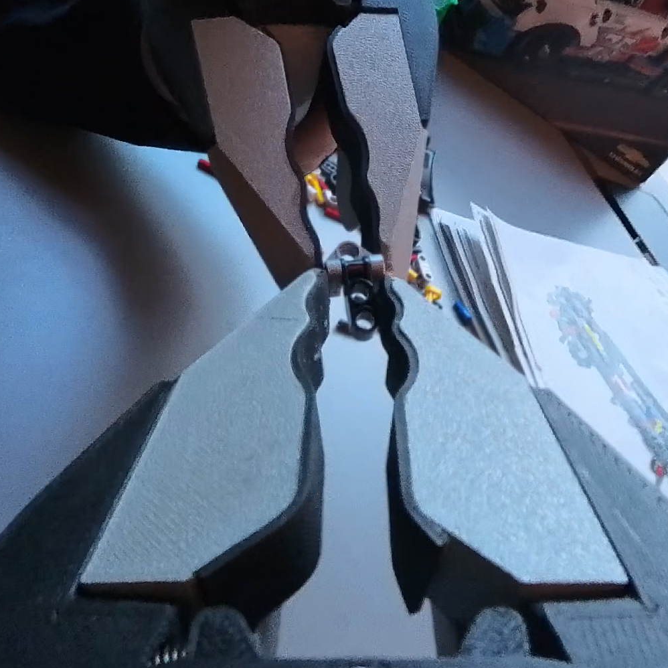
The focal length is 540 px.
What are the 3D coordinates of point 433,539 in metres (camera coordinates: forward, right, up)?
(0.069, 0.013, -0.026)

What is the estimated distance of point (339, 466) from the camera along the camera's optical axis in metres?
0.24

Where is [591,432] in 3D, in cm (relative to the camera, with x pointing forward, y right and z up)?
(8.5, 4.1, -1.6)

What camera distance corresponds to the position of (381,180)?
16.4cm

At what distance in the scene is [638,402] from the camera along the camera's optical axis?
0.34 m

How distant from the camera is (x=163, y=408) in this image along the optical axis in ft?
0.30

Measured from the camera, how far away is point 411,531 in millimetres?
71

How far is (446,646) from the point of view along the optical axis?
20.8cm

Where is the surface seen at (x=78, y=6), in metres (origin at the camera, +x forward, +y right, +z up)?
(0.253, -0.116, 0.150)

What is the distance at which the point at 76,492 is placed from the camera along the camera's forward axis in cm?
7.6

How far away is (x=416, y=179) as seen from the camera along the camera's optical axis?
0.556ft

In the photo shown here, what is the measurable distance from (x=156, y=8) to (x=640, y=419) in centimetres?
33.0

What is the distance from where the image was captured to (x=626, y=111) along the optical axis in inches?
23.96
